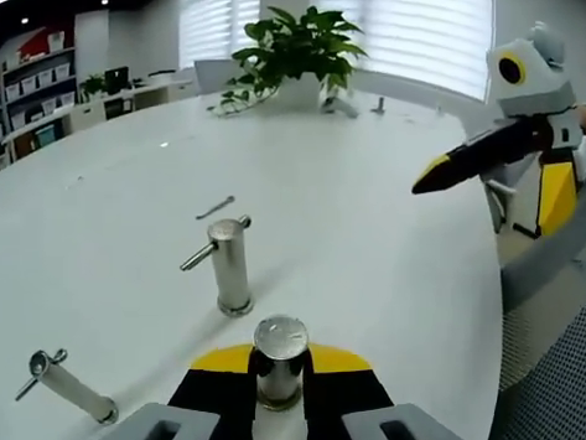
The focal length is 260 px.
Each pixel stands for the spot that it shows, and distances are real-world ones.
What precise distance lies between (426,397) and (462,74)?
2.43 metres

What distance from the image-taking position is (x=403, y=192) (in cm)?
34.2

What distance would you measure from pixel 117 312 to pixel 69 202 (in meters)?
0.25

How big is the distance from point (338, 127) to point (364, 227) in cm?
44.9

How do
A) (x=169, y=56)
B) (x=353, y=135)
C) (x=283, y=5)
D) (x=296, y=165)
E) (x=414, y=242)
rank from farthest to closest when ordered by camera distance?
(x=169, y=56) > (x=283, y=5) > (x=353, y=135) > (x=296, y=165) > (x=414, y=242)

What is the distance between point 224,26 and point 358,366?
382.7cm

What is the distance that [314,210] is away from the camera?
28.6cm

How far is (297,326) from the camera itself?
0.302ft

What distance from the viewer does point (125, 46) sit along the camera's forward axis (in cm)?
364.8

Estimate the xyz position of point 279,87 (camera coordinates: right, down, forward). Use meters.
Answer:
(-0.036, -0.400, 0.722)

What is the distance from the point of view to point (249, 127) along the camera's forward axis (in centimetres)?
58.3

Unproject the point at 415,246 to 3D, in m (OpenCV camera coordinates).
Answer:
(0.124, 0.025, 0.244)

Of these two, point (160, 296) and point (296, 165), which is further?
point (296, 165)

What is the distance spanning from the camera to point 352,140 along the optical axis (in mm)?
534

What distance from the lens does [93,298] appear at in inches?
6.26

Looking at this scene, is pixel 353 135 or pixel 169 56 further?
pixel 169 56

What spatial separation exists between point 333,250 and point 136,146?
0.47 m

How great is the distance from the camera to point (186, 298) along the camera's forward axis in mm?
175

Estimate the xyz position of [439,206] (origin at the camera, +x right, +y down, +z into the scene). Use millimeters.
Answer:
(199, -20, 319)

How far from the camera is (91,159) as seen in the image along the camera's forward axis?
1.373 ft

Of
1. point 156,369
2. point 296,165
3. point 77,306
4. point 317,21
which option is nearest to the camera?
point 156,369

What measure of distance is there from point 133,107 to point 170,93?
3.739 ft

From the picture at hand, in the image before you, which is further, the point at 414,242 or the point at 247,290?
the point at 414,242
